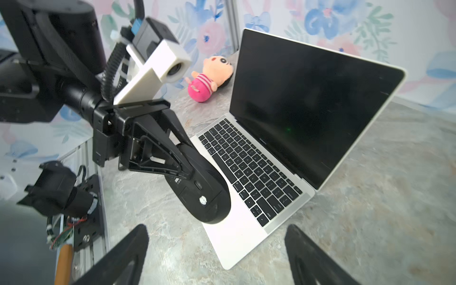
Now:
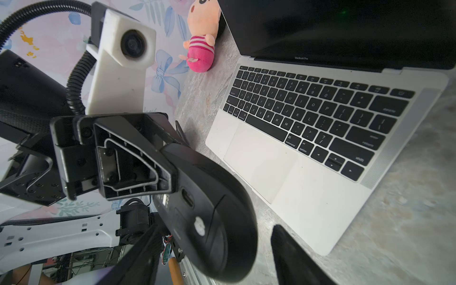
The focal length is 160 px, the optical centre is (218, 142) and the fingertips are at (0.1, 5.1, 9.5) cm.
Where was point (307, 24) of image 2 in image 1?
[270, 121]
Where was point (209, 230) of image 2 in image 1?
[209, 203]
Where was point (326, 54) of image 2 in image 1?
[274, 147]
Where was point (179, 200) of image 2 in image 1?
[191, 184]
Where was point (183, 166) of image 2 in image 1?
[199, 169]
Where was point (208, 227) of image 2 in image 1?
[209, 202]
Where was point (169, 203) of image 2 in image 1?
[180, 183]
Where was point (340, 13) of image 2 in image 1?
[287, 127]
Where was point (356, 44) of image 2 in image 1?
[289, 153]
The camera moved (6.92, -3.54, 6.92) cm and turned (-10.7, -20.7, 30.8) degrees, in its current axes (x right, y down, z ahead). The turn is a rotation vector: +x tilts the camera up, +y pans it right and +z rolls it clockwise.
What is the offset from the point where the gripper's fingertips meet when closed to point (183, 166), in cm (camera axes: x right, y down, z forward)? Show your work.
Match in image 1: (199, 169)
Lens distortion: small
With the camera's turn undone = (199, 169) rotated by (10.7, 20.7, -30.8) degrees = (264, 131)
Parallax in x = 264 - 183 = 81 px
Pixels from centre = 264 - 218 = 46 px
Depth = (focal length · move right - pixels from centre · move ahead) / parallax = (160 · 6.92 - 46 · 6.92) / 81 = (1107.2 - 318.32) / 81 = 788.88 / 81 = 9.7 cm
Right of the camera = (x - centre x) · depth / focal length = (183 - 218) · 9.7 / 160 = -2.1 cm
Down from the camera = (y - centre y) · depth / focal length = (166 - 142) · 9.7 / 160 = 1.5 cm
Offset = (right, down, depth) - fingertips = (-2.1, 1.5, 9.7) - (0.1, 5.1, 9.5) = (-2.2, -3.6, 0.2) cm
Is that point where the fingertips would close? no
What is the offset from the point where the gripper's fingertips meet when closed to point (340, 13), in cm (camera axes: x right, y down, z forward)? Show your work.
Match in image 1: (287, 127)
Lens distortion: small, but non-square pixels can throw off triangulation
Depth ≈ 17.4 cm
Right of the camera ≈ 13.4 cm
Down from the camera ≈ -13.2 cm
Offset = (right, down, depth) - fingertips = (13.4, -13.2, 17.4) - (0.1, 5.1, 9.5) = (13.3, -18.3, 7.9) cm
Is that point where the fingertips would close? no
